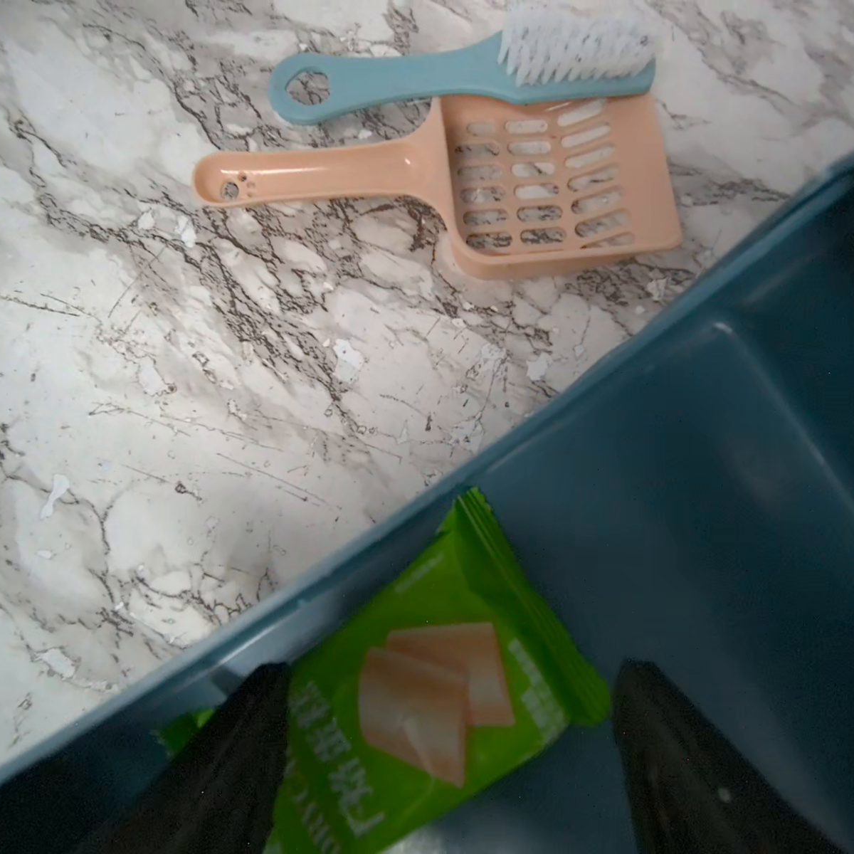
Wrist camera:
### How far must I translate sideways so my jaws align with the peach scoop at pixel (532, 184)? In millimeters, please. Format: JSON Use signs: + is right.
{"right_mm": 40}

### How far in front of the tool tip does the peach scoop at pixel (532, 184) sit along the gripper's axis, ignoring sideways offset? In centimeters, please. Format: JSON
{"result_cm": 18.4}

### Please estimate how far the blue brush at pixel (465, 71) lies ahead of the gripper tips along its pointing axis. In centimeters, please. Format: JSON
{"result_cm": 17.8}

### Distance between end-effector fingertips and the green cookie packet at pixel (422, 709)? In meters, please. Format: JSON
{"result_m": 0.006}

